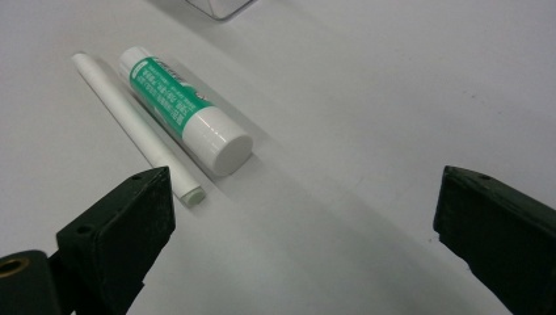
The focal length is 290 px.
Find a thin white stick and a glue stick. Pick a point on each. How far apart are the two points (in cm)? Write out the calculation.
Thin white stick: at (188, 190), depth ≈ 13.7 cm
Glue stick: at (217, 141), depth ≈ 13.3 cm
Difference in the image plane ≈ 2.8 cm
Depth difference = 13.7 − 13.3 = 0.4 cm
Distance = √(difference in the image plane² + depth difference²) = √(2.8² + 0.4²) = 2.8 cm
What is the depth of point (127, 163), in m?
0.160
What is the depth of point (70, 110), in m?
0.182
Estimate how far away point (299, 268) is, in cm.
12.6
